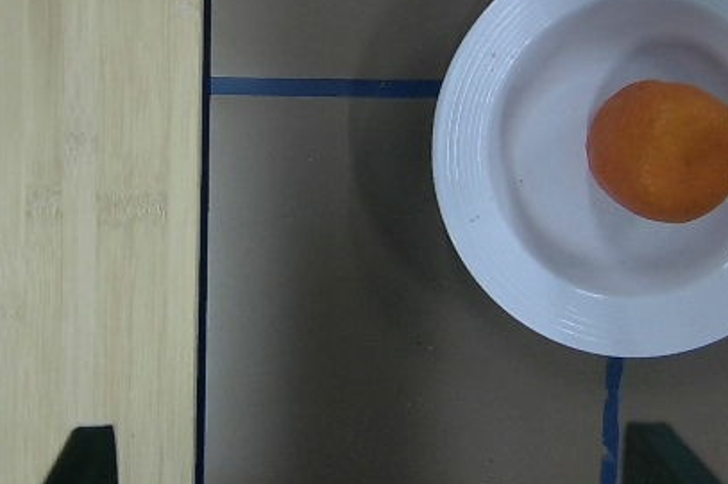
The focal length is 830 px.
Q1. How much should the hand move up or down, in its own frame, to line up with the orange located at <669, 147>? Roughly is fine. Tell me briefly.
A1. Shift 3 cm up.

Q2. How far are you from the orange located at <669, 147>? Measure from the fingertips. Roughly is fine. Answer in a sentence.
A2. Right now, the orange located at <669, 147> is 29 cm from the gripper tips.

